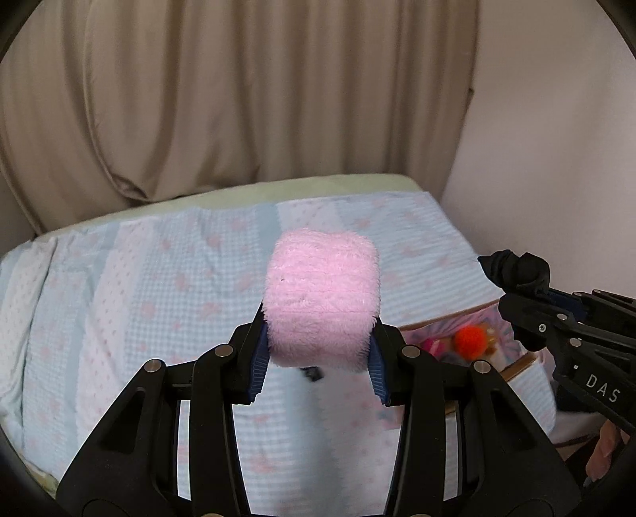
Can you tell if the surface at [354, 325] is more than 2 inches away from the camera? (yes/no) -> yes
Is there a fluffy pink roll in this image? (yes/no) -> yes
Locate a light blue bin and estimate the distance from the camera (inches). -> not in this picture
